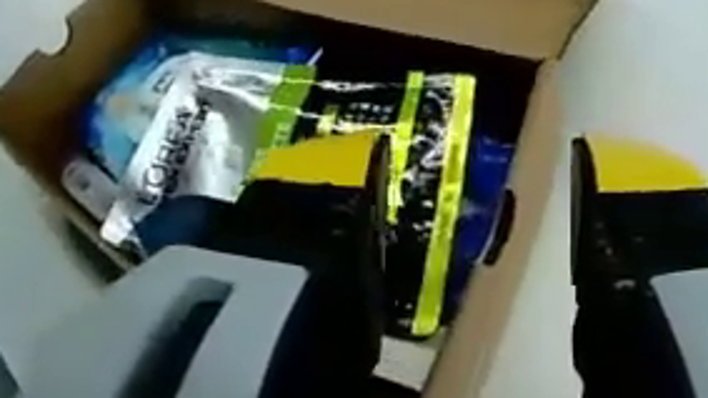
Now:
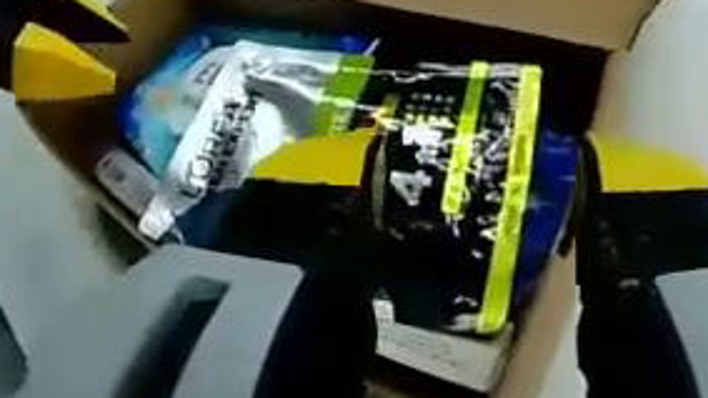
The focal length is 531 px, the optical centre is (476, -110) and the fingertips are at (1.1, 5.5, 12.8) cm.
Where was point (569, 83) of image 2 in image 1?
[500, 93]
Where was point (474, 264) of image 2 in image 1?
[411, 268]
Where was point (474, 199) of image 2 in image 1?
[409, 205]
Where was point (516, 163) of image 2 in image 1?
[449, 171]
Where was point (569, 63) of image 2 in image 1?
[500, 73]
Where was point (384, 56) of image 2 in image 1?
[325, 66]
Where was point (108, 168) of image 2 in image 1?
[73, 176]
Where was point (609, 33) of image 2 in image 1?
[542, 42]
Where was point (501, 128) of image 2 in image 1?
[436, 137]
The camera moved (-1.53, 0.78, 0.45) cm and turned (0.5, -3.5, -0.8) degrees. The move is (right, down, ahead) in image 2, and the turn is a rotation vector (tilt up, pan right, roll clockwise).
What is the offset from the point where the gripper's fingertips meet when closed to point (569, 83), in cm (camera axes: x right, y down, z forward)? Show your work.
Match in image 1: (500, 93)
Lens distortion: too large to triangulate
Depth by eye: about 21.2 cm
Right of the camera: about 3.9 cm
Down from the camera: about 8.2 cm
From the fingertips = (right, down, depth) - fingertips = (3.9, 8.2, 21.2) - (1.1, 5.5, 12.8) = (2.8, 2.7, 8.4) cm
Would closing now pinch that exact spot? no
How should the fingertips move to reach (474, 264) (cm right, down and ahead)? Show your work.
Match in image 1: (411, 268)
Lens distortion: too large to triangulate
Depth by eye: about 14.6 cm
Right of the camera: about -0.1 cm
Down from the camera: about 12.5 cm
From the fingertips = (right, down, depth) - fingertips = (-0.1, 12.5, 14.6) - (1.1, 5.5, 12.8) = (-1.2, 7.0, 1.8) cm
Would closing now pinch that exact spot? no
